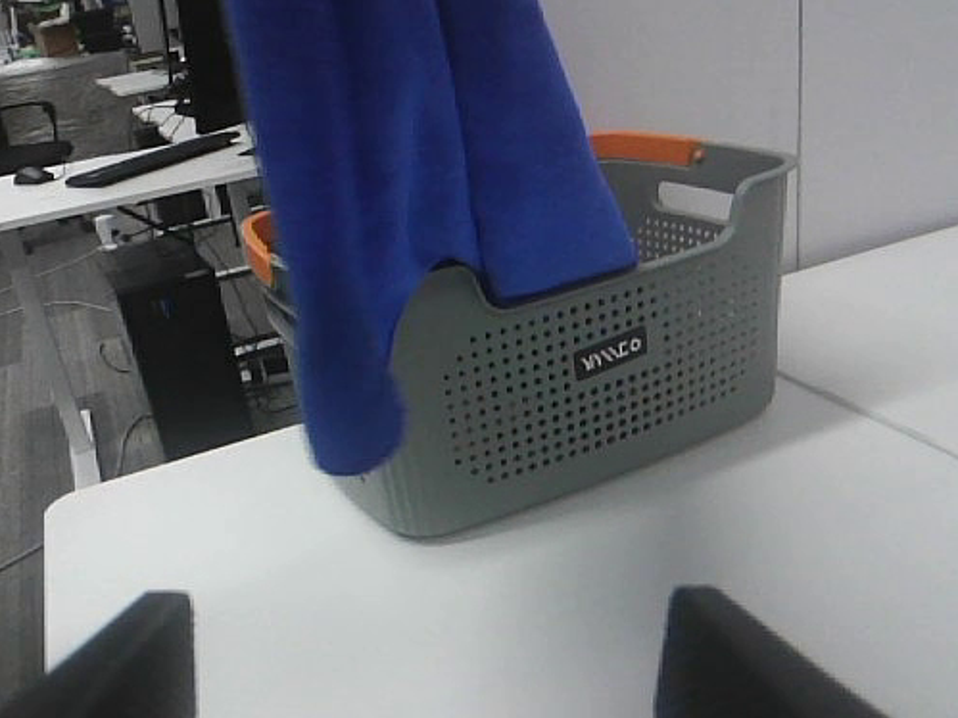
Relative to the gripper's current aim, how far over and up or down is the royal-blue plush towel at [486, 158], in mm? A rough figure will do. Number only. Positive means right and down.

[40, -17]

What advance is still needed to bring the fingertips level with the royal-blue plush towel, in mm? A rough figure will do. Number only.

400

